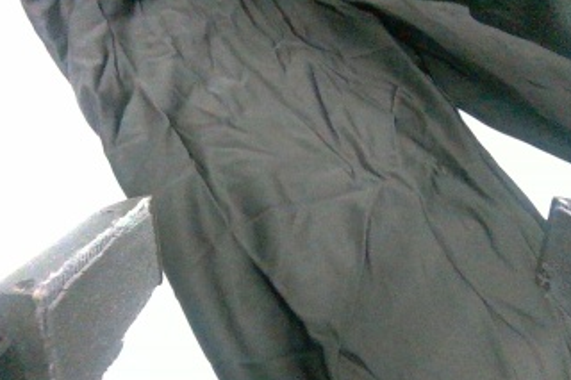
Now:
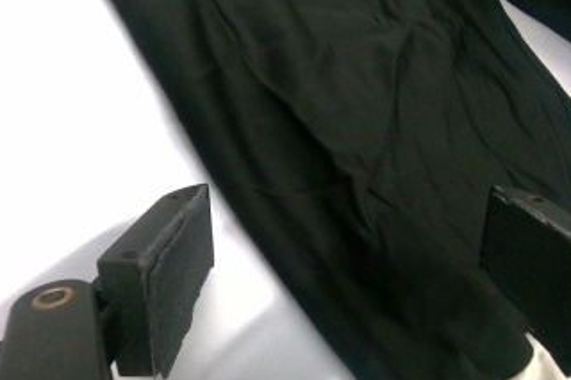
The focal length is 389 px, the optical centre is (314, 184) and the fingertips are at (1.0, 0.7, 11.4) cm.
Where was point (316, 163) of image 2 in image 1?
[293, 330]
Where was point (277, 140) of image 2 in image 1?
[259, 310]
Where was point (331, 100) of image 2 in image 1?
[308, 268]
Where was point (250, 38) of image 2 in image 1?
[239, 213]
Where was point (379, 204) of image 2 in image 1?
[348, 364]
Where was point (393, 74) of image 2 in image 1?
[365, 231]
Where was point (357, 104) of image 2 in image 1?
[333, 268]
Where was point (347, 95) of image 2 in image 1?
[323, 260]
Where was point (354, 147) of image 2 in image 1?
[327, 315]
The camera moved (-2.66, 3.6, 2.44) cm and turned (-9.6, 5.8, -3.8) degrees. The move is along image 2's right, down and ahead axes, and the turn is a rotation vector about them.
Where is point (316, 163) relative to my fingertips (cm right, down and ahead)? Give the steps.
Match in image 1: (293, 330)
Lens distortion: small
Without the rotation = (293, 330) rotated by (9.6, -5.8, 3.8) degrees = (248, 258)
Parallax in y = 258 - 163 = 95 px
Pixels from centre = 258 - 184 = 74 px
Depth = (focal length * move down - pixels from centre * move ahead) / parallax = (389 * 3.6 - 74 * 2.44) / 95 = (1400.4 - 180.56) / 95 = 1219.84 / 95 = 12.8 cm
Right of the camera = (x - centre x) * depth / focal length = (316 - 314) * 12.8 / 389 = 0.1 cm
Down from the camera = (y - centre y) * depth / focal length = (163 - 184) * 12.8 / 389 = -0.7 cm
From the fingertips = (right, down, depth) - fingertips = (0.1, -0.7, 12.8) - (1.0, 0.7, 11.4) = (-0.9, -1.4, 1.4) cm
Is that point where the fingertips would close? no
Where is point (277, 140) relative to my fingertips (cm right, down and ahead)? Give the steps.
Match in image 1: (259, 310)
Lens distortion: small
Without the rotation = (259, 310) rotated by (9.6, -5.8, 3.8) degrees = (215, 238)
Parallax in y = 238 - 140 = 98 px
Pixels from centre = 238 - 184 = 54 px
Depth = (focal length * move down - pixels from centre * move ahead) / parallax = (389 * 3.6 - 54 * 2.44) / 98 = (1400.4 - 131.76) / 98 = 1268.64 / 98 = 12.9 cm
Right of the camera = (x - centre x) * depth / focal length = (277 - 314) * 12.9 / 389 = -1.2 cm
Down from the camera = (y - centre y) * depth / focal length = (140 - 184) * 12.9 / 389 = -1.5 cm
From the fingertips = (right, down, depth) - fingertips = (-1.2, -1.5, 12.9) - (1.0, 0.7, 11.4) = (-2.2, -2.2, 1.5) cm
Is that point where the fingertips would close? no
